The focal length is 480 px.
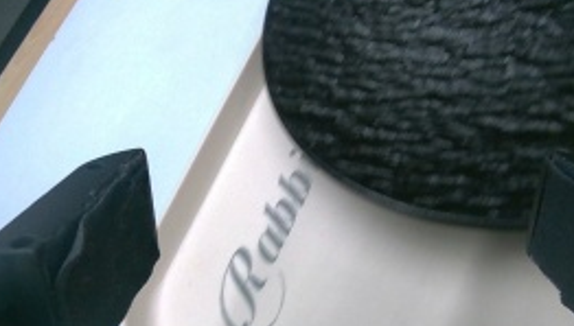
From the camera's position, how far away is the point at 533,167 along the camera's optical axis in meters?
0.134

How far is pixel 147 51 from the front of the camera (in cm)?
30.5

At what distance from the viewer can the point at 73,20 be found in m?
0.381

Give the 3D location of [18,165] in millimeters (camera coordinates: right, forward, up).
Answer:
(-175, 319, -2)

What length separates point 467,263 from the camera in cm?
14.6

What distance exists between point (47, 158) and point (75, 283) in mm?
264

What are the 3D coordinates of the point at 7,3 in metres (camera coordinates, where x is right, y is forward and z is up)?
(-0.856, 1.535, 0.489)

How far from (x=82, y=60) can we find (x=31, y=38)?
10.6 centimetres

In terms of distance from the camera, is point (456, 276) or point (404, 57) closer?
point (456, 276)

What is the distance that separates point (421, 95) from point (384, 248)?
0.183ft

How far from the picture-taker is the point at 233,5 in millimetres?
281

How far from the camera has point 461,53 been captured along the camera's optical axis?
0.169m

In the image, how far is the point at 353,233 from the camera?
0.171m

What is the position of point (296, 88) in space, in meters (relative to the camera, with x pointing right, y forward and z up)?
(0.004, 0.189, 0.029)

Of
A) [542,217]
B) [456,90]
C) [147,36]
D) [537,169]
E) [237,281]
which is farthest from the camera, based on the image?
[147,36]

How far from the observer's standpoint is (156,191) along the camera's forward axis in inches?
9.40

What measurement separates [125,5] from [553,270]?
0.335 metres

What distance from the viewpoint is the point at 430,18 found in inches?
7.19

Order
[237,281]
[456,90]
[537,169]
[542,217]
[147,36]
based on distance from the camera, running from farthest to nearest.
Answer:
[147,36] → [237,281] → [456,90] → [537,169] → [542,217]

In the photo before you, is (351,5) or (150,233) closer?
(150,233)

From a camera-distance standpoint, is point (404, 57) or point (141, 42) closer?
point (404, 57)

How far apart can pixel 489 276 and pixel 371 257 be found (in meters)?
0.040

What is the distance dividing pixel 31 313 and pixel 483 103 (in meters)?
0.140
